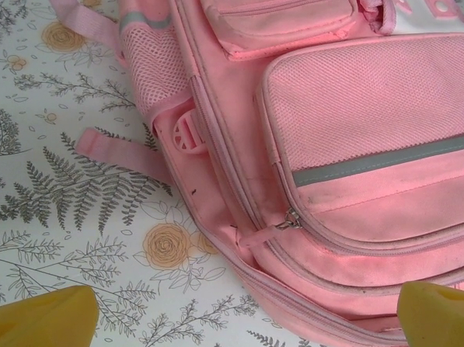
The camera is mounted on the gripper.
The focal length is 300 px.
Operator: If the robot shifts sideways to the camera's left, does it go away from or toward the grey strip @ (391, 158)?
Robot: away from
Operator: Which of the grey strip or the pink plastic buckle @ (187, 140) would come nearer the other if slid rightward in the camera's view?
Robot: the pink plastic buckle
